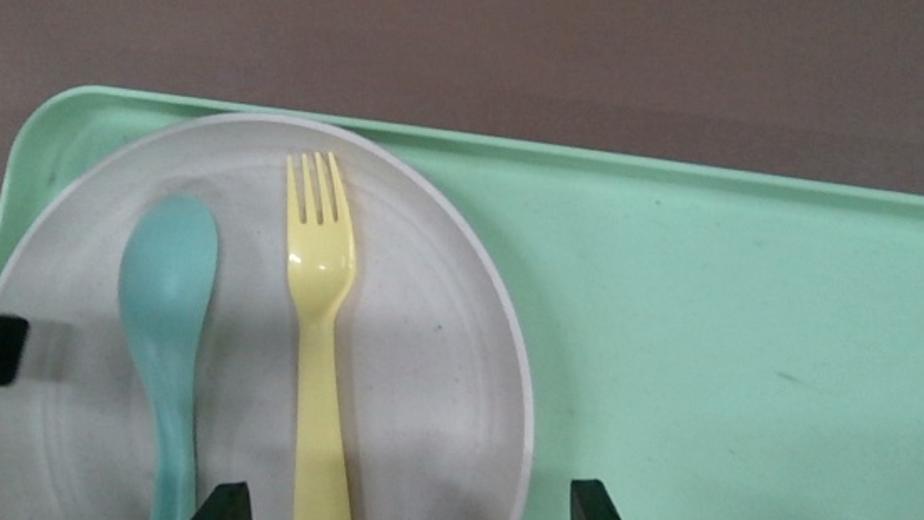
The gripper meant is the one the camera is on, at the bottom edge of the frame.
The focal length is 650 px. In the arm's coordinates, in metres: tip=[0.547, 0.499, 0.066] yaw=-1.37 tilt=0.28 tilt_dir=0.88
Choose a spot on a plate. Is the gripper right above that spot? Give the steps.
Plate: pixel (433, 360)
Where the gripper would land: (451, 458)
Error right in the image ≈ -0.005 m
Error up in the image ≈ 0.034 m
Image right, in the arm's axes = (cos(yaw), sin(yaw)) = (cos(-1.37), sin(-1.37)) = (0.199, -0.980)
Image up, in the arm's axes = (-sin(yaw), cos(yaw)) = (0.980, 0.199)
Move = error right * image right + error up * image up = -0.005 * (0.199, -0.980) + 0.034 * (0.980, 0.199) = (0.032, 0.012) m
Target = tip + move = (0.547, 0.499) + (0.032, 0.012) = (0.579, 0.511) m
Distance to move = sqrt(0.032^2 + 0.012^2) = 0.034 m
Lined up (within 0.02 m)? 0.034 >= 0.02, so no
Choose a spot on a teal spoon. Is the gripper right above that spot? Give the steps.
Teal spoon: pixel (172, 248)
Where the gripper would land: (451, 458)
Error right in the image ≈ -0.095 m
Error up in the image ≈ 0.074 m
Image right, in the arm's axes = (cos(yaw), sin(yaw)) = (cos(-1.37), sin(-1.37)) = (0.199, -0.980)
Image up, in the arm's axes = (-sin(yaw), cos(yaw)) = (0.980, 0.199)
Move = error right * image right + error up * image up = -0.095 * (0.199, -0.980) + 0.074 * (0.980, 0.199) = (0.054, 0.108) m
Target = tip + move = (0.547, 0.499) + (0.054, 0.108) = (0.601, 0.607) m
Distance to move = sqrt(0.054^2 + 0.108^2) = 0.121 m
Lined up (within 0.02 m)? 0.121 >= 0.02, so no
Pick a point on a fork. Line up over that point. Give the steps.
Fork: pixel (321, 251)
Where the gripper would land: (451, 458)
Error right in the image ≈ -0.043 m
Error up in the image ≈ 0.072 m
Image right, in the arm's axes = (cos(yaw), sin(yaw)) = (cos(-1.37), sin(-1.37)) = (0.199, -0.980)
Image up, in the arm's axes = (-sin(yaw), cos(yaw)) = (0.980, 0.199)
Move = error right * image right + error up * image up = -0.043 * (0.199, -0.980) + 0.072 * (0.980, 0.199) = (0.062, 0.056) m
Target = tip + move = (0.547, 0.499) + (0.062, 0.056) = (0.609, 0.555) m
Distance to move = sqrt(0.062^2 + 0.056^2) = 0.084 m
Lined up before moving (within 0.02 m)? 0.084 >= 0.02, so no
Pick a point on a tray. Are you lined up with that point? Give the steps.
Tray: pixel (756, 346)
Where the gripper would land: (451, 458)
Error right in the image ≈ 0.101 m
Error up in the image ≈ 0.037 m
Image right, in the arm's axes = (cos(yaw), sin(yaw)) = (cos(-1.37), sin(-1.37)) = (0.199, -0.980)
Image up, in the arm's axes = (-sin(yaw), cos(yaw)) = (0.980, 0.199)
Move = error right * image right + error up * image up = 0.101 * (0.199, -0.980) + 0.037 * (0.980, 0.199) = (0.056, -0.092) m
Target = tip + move = (0.547, 0.499) + (0.056, -0.092) = (0.603, 0.407) m
Distance to move = sqrt(0.056^2 + (-0.092)^2) = 0.108 m
Lined up (within 0.02 m)? 0.108 >= 0.02, so no
